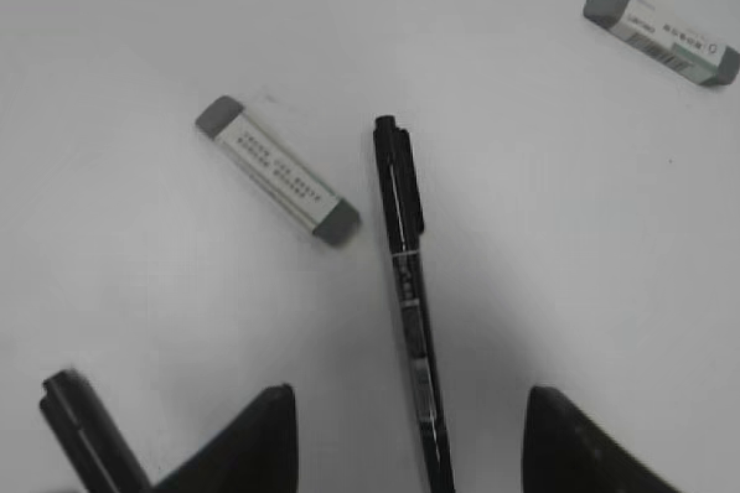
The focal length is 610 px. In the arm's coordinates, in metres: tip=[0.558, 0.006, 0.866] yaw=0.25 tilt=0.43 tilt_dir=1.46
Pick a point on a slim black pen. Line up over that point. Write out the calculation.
Slim black pen: at (413, 310)
Where the gripper would land: (361, 379)
Error right in the image ≈ 0.017 m
Error up in the image ≈ 0.025 m
Image right, in the arm's axes = (cos(yaw), sin(yaw)) = (cos(0.25), sin(0.25)) = (0.969, 0.247)
Image up, in the arm's axes = (-sin(yaw), cos(yaw)) = (-0.247, 0.969)
Move = error right * image right + error up * image up = 0.017 * (0.969, 0.247) + 0.025 * (-0.247, 0.969) = (0.010, 0.028) m
Target = tip + move = (0.558, 0.006) + (0.010, 0.028) = (0.568, 0.034) m
Distance to move = sqrt(0.010^2 + 0.028^2) = 0.030 m
Already lined up (within 0.02 m)? 0.030 >= 0.02, so no
